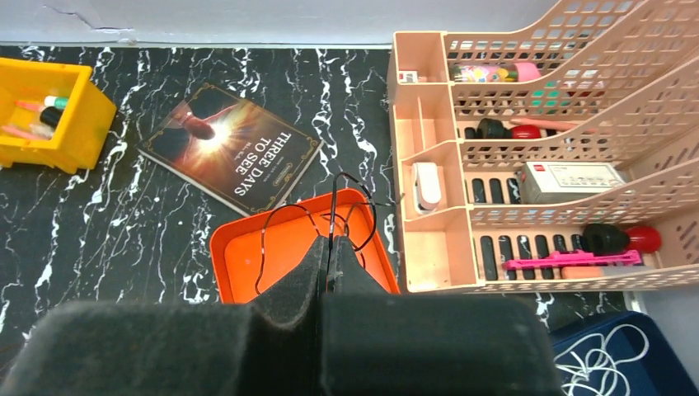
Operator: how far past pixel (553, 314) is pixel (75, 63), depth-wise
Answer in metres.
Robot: The depth of pixel (75, 63) exceeds that of pixel (553, 314) by 0.117 metres.
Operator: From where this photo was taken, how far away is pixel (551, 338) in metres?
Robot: The image puts pixel (551, 338) at a depth of 0.397 metres.
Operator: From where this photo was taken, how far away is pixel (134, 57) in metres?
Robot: The estimated depth of pixel (134, 57) from the camera is 0.551 metres.
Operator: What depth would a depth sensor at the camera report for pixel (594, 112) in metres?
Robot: The distance between the camera and pixel (594, 112) comes out to 0.498 metres.
